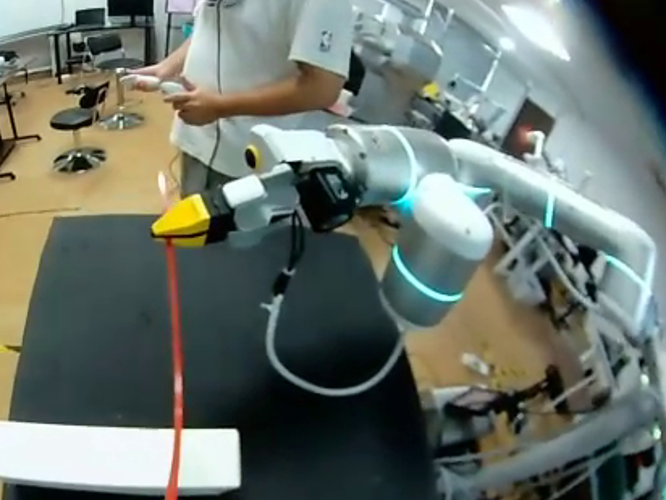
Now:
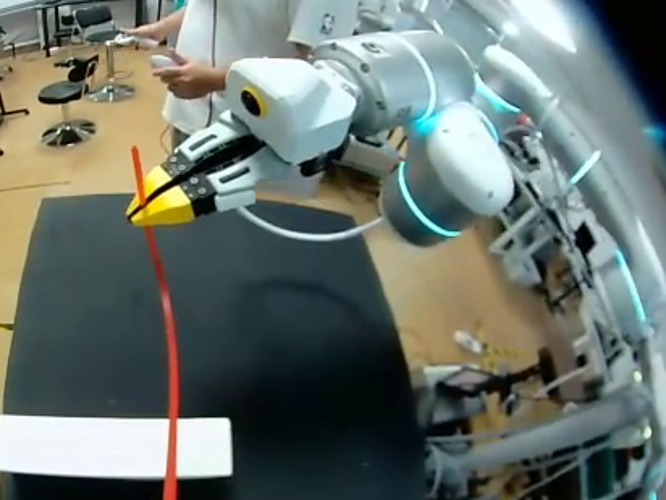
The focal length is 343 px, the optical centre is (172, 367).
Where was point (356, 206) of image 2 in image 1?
[362, 230]
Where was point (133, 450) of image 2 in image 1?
[137, 459]
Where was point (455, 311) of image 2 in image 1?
[461, 334]
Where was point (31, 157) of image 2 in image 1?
[42, 182]
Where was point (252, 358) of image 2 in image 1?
[261, 374]
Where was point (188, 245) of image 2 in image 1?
[200, 267]
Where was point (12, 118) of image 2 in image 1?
[24, 144]
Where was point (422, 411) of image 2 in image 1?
[432, 432]
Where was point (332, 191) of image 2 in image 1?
hidden
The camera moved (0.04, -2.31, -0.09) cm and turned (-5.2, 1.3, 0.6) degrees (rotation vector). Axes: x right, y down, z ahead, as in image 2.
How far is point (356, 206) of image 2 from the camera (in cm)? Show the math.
In image 1: (362, 230)
Lens distortion: too large to triangulate
Depth by eye ≈ 182.9 cm
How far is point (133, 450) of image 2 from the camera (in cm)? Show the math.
In image 1: (137, 459)
Lens distortion: small
With the camera's turn undone = (137, 459) rotated by (5.2, -1.3, -0.6) degrees = (131, 427)
Parallax in y = 427 - 450 = -23 px
Pixels from centre = 427 - 367 = 60 px
Depth = (focal length * move down - pixels from centre * move ahead) / parallax = (343 * (-2.31) - 60 * (-0.09)) / (-23) = (-792.33 - (-5.4)) / (-23) = -786.93 / (-23) = 34.2 cm
